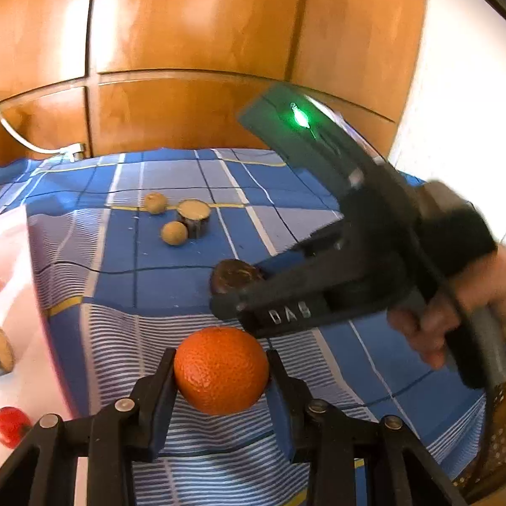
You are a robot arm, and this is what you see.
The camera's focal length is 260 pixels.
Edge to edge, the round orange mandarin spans thirty-nine millimetres.
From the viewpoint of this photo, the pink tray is one hundred sixty-one millimetres away.
